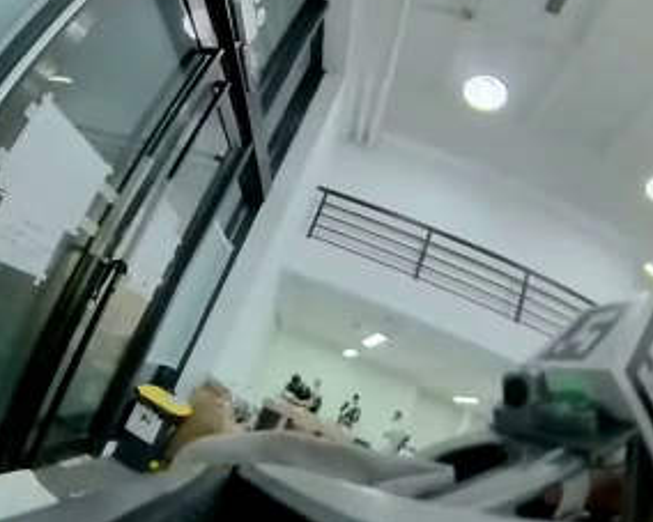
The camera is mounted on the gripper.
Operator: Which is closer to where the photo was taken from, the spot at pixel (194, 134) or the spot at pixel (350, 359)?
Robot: the spot at pixel (194, 134)
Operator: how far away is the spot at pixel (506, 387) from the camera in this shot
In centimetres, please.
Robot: around 19 cm
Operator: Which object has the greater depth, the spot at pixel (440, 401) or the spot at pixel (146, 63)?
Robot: the spot at pixel (440, 401)
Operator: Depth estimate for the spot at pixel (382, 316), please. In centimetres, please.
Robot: around 442 cm
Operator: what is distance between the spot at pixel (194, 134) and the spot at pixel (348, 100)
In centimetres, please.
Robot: around 336 cm
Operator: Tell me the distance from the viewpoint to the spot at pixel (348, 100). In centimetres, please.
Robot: around 456 cm
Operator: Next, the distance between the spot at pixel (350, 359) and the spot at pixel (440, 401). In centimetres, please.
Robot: around 148 cm
